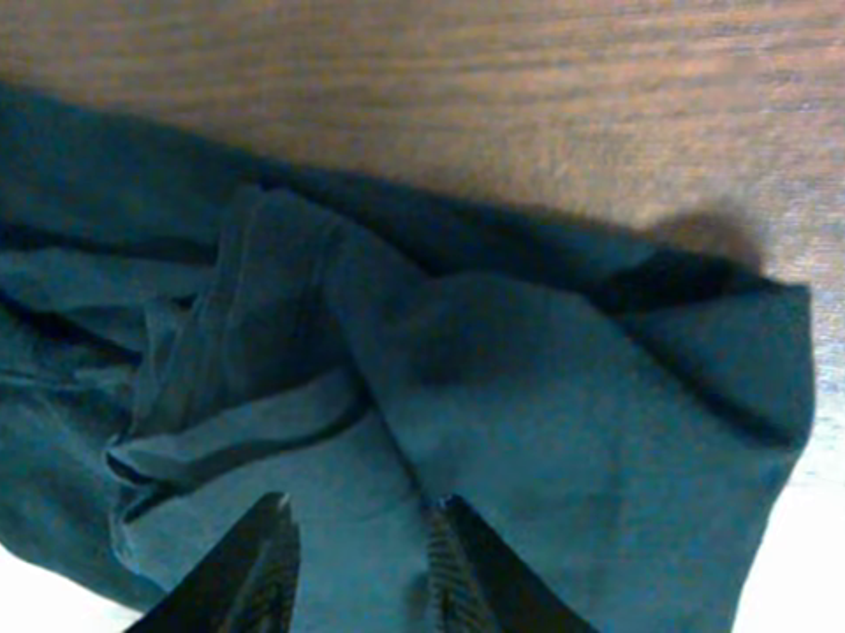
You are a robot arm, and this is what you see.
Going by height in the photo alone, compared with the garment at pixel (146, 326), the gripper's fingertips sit lower.
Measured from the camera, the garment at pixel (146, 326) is 18 centimetres away.
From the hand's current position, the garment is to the left.
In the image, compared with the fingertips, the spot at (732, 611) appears lower.
